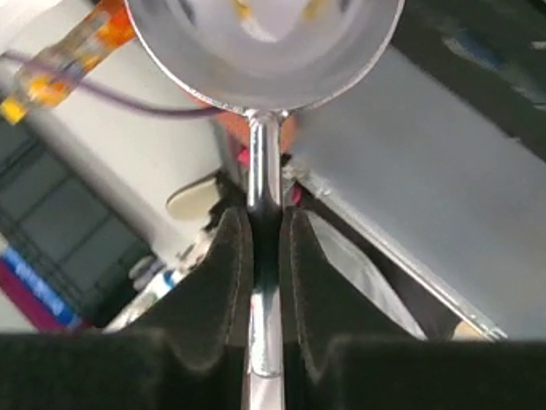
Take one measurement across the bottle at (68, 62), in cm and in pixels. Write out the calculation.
Real size ≈ 5.4 cm
Edges: (53, 45), (80, 77)
Size in pixels = √((80 - 53)² + (77 - 45)²) = 42 px
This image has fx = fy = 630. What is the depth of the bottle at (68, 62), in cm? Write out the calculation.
Distance = focal length · real size / size in pixels = 630 · 5.4 / 42 = 81.0 cm
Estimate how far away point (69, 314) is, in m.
2.17
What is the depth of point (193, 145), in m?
2.39
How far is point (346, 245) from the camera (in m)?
1.10
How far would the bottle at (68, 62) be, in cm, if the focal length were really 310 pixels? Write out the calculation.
Distance = focal length · real size / size in pixels = 310 · 5.4 / 42 = 39.9 cm
